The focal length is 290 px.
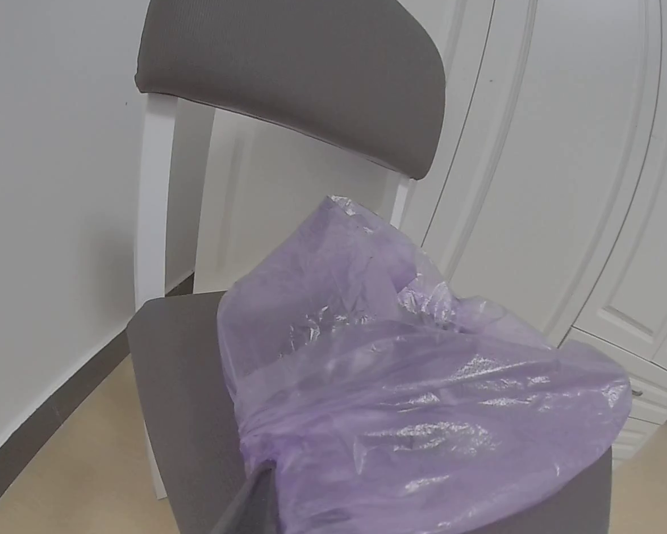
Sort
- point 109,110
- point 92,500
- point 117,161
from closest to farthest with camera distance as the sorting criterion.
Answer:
point 92,500
point 109,110
point 117,161

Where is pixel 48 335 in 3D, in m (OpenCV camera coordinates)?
(-0.519, 0.108, 0.374)

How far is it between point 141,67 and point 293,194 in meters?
0.328

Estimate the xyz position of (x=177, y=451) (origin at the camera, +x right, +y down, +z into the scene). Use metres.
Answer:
(-0.069, 0.082, 0.104)

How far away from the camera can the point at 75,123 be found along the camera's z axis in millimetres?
361

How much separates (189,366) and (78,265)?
1.613 feet

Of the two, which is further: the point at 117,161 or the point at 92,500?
the point at 117,161

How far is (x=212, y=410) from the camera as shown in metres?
0.135

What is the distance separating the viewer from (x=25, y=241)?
0.307m

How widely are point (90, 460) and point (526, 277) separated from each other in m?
0.916

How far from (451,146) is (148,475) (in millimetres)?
792

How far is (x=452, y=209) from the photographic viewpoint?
492 mm

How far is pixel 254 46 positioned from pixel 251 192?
0.302 meters

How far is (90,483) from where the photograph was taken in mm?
324

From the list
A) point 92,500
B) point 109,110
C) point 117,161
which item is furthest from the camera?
point 117,161

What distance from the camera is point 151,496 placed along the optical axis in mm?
360

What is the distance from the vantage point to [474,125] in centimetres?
44.6

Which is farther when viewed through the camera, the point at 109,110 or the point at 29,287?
the point at 109,110

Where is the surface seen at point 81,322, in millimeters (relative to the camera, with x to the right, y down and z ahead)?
(-521, 100, 467)

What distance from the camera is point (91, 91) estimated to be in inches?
14.63

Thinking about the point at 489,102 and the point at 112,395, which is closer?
the point at 489,102

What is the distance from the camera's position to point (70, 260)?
0.420 m

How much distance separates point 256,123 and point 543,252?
55.8 cm
